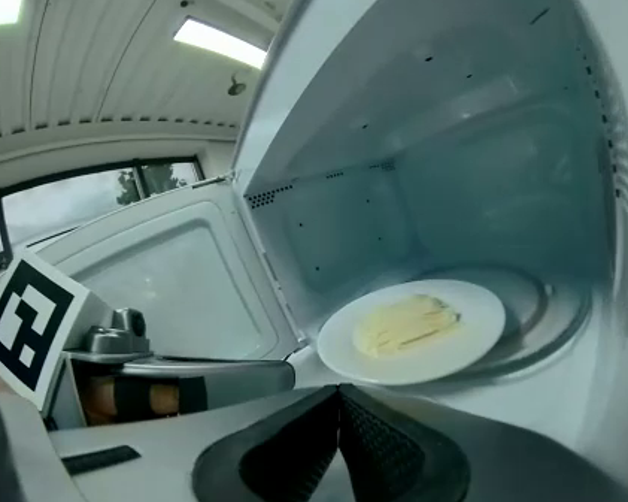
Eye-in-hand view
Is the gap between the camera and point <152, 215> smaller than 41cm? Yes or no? yes
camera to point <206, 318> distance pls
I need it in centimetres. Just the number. 23.9
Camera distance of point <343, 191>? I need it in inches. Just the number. 12.7
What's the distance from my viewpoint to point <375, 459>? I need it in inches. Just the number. 2.5
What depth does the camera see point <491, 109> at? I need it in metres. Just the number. 0.184
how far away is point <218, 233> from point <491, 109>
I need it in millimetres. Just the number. 331
